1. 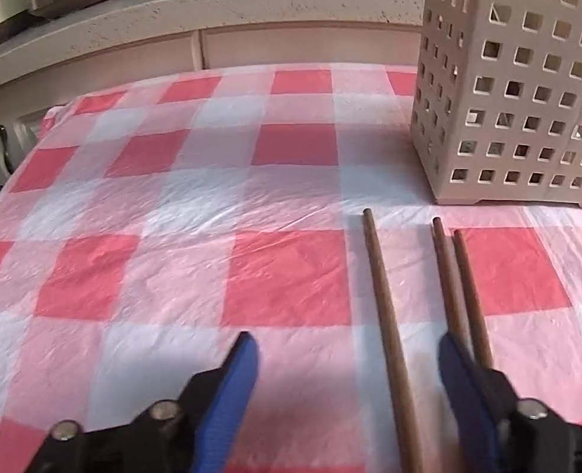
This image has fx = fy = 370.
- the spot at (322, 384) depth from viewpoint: 13.2cm
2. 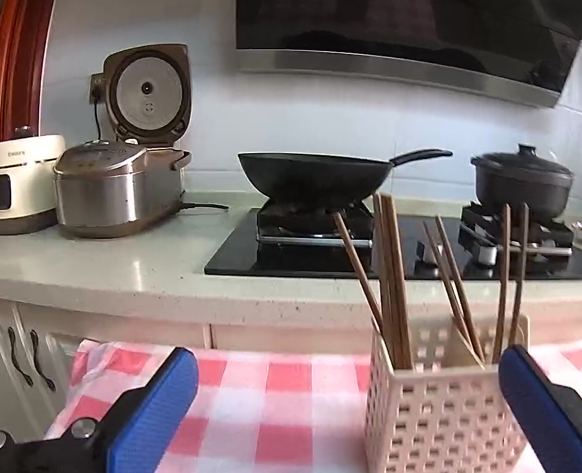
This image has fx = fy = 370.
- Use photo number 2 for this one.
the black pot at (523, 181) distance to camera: 61.4cm
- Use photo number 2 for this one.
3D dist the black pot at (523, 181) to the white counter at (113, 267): 76.4cm
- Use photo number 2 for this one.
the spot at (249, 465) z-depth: 30.0cm
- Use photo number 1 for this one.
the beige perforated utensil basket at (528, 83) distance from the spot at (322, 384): 16.4cm
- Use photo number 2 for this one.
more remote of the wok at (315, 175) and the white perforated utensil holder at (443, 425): The wok
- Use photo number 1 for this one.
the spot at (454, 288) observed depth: 15.3cm
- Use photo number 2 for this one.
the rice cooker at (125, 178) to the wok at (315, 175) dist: 37.2cm
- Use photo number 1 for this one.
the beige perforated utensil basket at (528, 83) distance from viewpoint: 13.6cm
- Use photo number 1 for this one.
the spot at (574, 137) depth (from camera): 15.3cm
